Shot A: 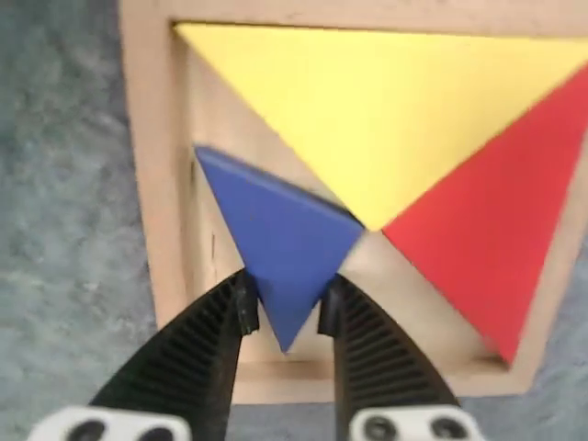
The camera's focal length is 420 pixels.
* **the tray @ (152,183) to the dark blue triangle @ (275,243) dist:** 3.7 cm
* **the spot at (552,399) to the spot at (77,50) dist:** 21.2 cm
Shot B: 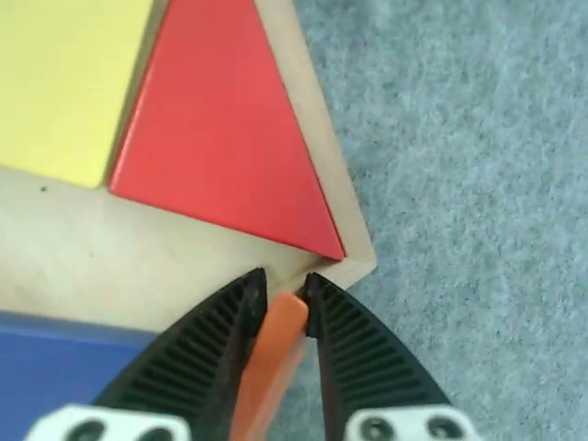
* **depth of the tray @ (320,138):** 13.3 cm
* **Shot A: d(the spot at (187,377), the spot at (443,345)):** 9.8 cm
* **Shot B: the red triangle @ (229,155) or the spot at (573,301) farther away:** the spot at (573,301)
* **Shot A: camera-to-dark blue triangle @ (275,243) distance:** 11.8 cm
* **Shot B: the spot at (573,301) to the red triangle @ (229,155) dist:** 20.7 cm
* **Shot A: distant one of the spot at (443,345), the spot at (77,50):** the spot at (443,345)
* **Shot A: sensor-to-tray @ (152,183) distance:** 10.8 cm
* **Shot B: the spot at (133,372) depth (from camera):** 8.5 cm
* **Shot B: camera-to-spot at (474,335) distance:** 19.0 cm
